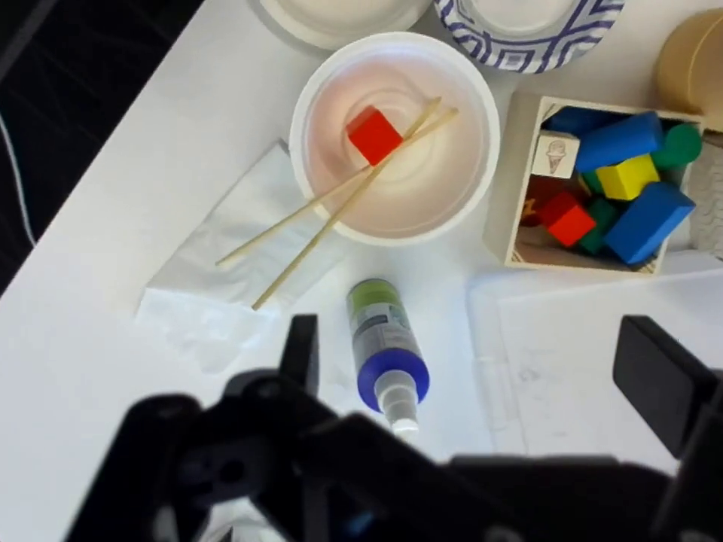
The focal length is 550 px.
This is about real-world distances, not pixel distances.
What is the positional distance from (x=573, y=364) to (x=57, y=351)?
1.509ft

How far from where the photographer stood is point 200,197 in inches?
18.24

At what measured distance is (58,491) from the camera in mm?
554

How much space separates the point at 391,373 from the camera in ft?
1.22

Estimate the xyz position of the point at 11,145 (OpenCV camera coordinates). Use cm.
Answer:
(-72.5, -26.0, 114.8)

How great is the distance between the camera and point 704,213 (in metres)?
0.49

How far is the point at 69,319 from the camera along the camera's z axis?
491mm

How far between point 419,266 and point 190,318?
0.694 ft

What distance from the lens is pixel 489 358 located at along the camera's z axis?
47.9 centimetres

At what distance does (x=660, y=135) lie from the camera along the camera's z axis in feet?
1.40

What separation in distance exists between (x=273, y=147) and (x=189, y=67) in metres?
0.09

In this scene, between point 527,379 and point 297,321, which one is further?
point 527,379

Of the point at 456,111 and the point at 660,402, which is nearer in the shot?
the point at 660,402

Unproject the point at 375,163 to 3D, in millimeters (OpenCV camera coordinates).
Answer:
(11, -83, 428)

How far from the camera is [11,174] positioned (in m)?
1.16

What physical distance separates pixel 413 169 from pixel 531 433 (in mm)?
243

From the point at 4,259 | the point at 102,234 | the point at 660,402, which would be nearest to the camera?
the point at 660,402

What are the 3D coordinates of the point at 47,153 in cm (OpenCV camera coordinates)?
(-65.6, -24.5, 115.8)

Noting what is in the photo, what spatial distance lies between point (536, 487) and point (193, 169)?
1.372 ft

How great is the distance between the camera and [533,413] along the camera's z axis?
467 millimetres

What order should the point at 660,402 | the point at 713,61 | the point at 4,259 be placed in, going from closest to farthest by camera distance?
the point at 660,402
the point at 713,61
the point at 4,259

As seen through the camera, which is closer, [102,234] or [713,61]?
[713,61]

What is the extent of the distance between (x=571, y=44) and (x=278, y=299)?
0.990ft
